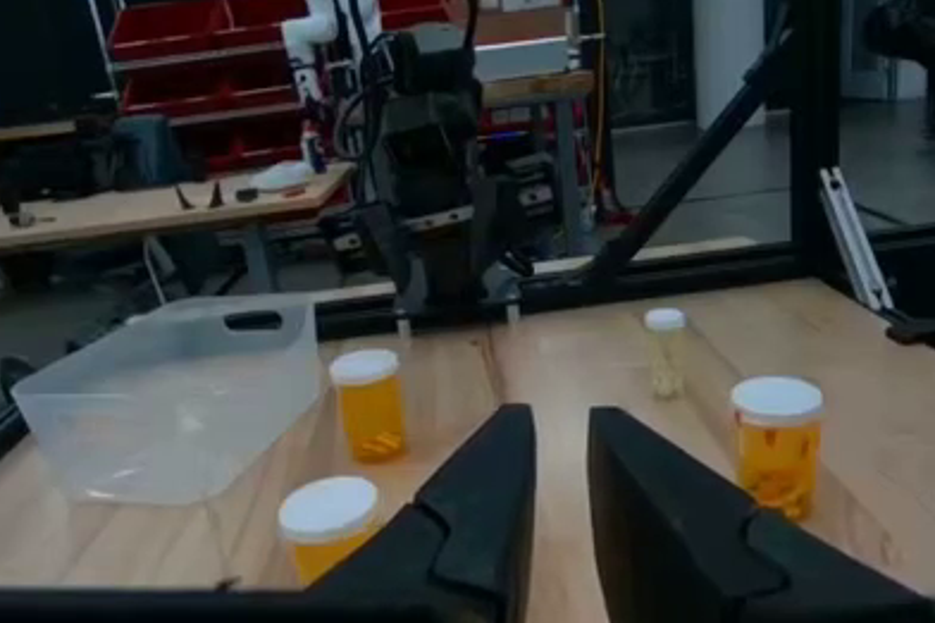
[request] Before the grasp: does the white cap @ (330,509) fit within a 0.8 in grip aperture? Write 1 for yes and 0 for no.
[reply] 0
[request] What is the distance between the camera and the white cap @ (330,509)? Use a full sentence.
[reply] The z-distance from the camera to the white cap @ (330,509) is 34.7 cm.
